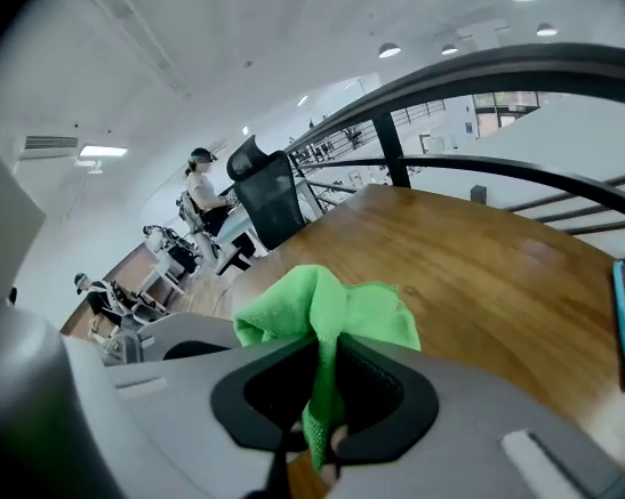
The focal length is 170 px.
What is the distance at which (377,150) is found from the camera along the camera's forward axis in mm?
4139

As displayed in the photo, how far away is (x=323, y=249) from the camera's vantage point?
42.3cm

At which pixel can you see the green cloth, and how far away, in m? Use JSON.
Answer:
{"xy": [328, 306], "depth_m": 0.106}

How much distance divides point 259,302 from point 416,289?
216 millimetres

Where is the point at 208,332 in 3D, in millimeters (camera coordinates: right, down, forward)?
(-70, 55, 101)

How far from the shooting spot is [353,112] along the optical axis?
1.614 feet

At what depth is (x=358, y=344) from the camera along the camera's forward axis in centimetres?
8.7

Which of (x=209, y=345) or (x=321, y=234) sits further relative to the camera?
(x=321, y=234)

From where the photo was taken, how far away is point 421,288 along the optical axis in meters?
0.22

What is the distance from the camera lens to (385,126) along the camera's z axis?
44.1 cm

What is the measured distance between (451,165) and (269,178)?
859 millimetres

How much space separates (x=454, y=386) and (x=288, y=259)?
0.45m

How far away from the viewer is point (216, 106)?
2931 millimetres

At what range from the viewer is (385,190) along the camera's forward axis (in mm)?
485

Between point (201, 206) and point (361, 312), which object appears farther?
point (201, 206)

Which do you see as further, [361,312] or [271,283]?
[271,283]

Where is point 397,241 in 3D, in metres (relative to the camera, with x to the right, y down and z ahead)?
(0.165, -0.016, 0.310)

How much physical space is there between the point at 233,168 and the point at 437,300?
1.15 metres
